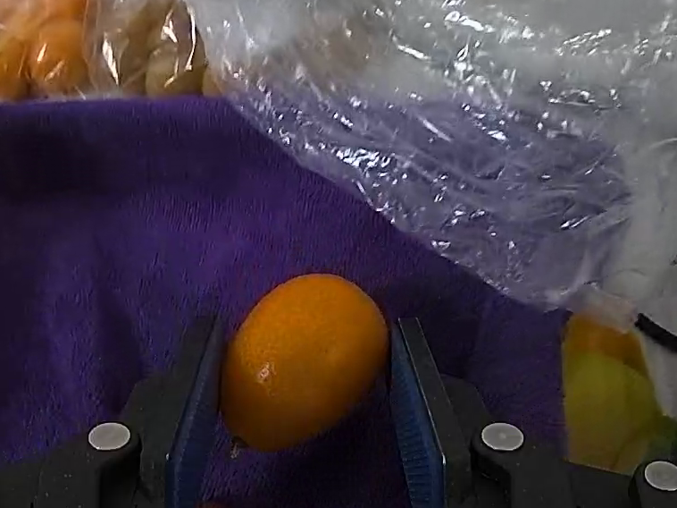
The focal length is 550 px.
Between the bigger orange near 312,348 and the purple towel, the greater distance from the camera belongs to the purple towel.
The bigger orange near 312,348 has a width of 3 cm.
